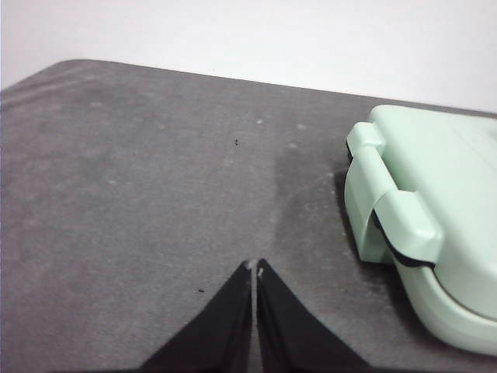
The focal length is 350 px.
Left or right: where is the flat green lidded griddle at pixel [435, 210] relative to the jaws? Answer in JSON. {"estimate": "right"}
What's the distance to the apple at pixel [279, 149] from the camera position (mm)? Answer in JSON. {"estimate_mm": null}
